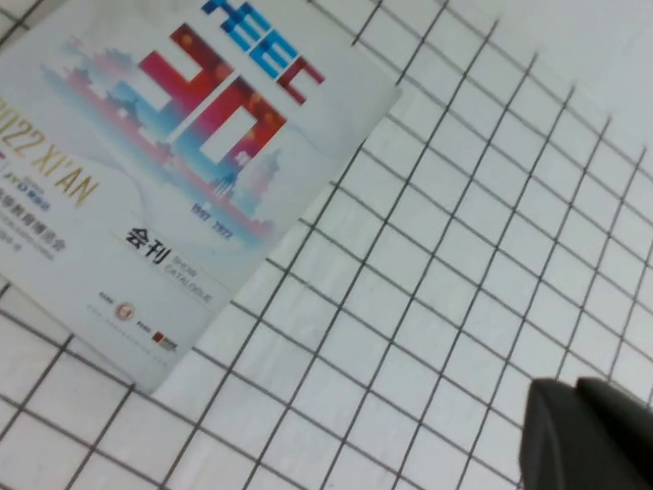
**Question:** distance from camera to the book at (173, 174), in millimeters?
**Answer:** Around 431 millimeters.

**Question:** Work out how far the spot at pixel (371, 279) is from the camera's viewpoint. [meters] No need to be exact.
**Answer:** Around 0.48 meters.

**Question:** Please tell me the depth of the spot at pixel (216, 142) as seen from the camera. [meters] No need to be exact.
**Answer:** Around 0.45 meters.

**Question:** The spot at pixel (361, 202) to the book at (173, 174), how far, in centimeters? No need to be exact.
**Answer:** Around 15 centimeters.

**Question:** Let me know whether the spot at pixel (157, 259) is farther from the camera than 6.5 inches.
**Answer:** Yes.

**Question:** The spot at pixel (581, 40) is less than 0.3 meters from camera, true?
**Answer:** No.

